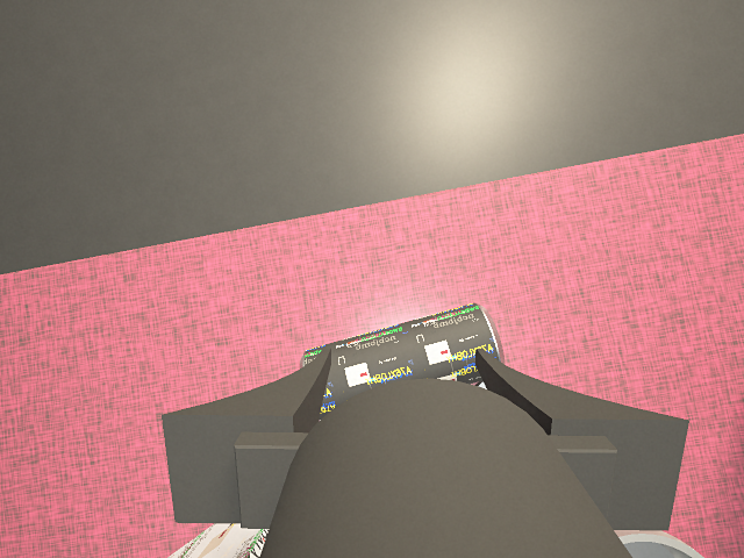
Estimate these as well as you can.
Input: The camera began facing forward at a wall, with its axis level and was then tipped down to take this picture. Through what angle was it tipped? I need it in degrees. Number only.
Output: 85
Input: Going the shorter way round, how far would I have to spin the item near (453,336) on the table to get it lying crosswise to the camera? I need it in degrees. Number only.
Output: 16
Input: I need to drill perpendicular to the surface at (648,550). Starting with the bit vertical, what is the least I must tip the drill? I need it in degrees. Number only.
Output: 0
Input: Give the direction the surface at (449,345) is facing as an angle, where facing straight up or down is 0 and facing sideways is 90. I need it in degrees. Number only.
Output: 12
